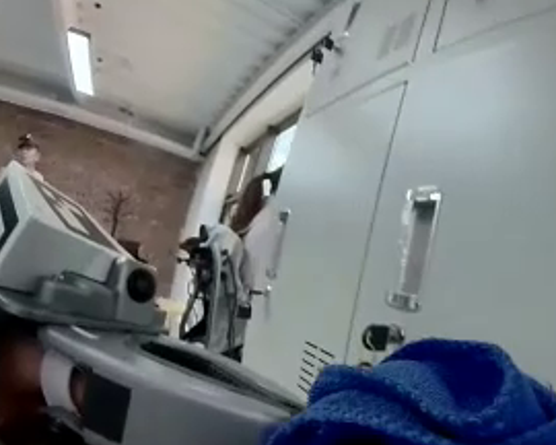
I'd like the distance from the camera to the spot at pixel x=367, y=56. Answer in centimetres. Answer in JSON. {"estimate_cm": 44.7}
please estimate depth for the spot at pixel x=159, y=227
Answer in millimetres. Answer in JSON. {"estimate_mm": 5203}
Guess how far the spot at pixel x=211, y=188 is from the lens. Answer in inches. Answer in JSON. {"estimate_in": 173.1}
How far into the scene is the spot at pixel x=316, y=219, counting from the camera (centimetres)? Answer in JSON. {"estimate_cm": 42.2}
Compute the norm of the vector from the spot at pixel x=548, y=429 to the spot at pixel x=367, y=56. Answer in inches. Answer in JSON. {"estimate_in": 19.9}
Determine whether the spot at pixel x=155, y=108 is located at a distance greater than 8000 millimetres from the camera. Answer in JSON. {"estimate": false}
